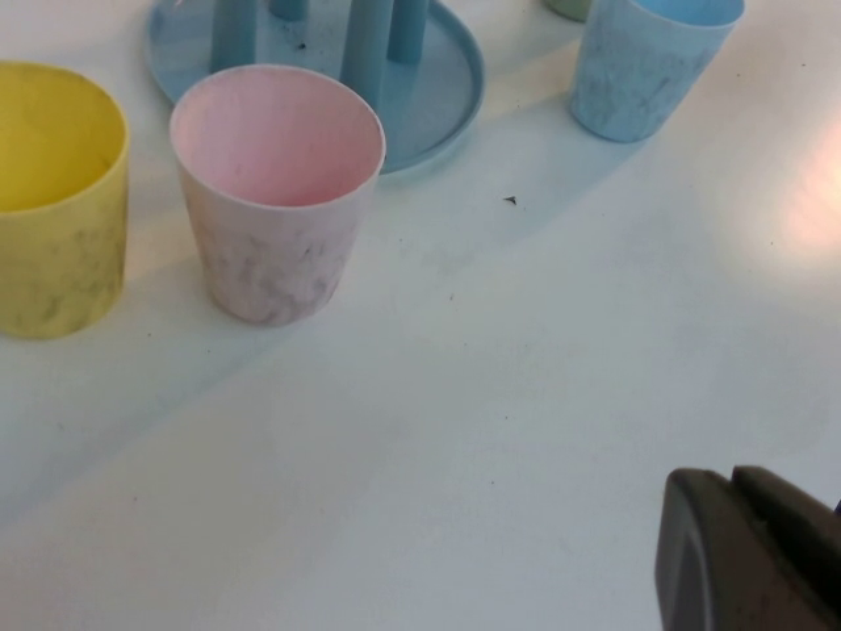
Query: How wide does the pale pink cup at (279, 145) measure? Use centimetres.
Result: 7.4 centimetres
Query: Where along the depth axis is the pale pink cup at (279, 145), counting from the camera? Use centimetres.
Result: 33.8 centimetres
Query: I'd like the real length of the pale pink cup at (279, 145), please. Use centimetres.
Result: 10.4 centimetres
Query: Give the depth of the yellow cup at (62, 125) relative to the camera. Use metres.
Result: 0.312 metres
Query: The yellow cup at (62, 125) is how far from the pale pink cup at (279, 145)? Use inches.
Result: 3.3 inches
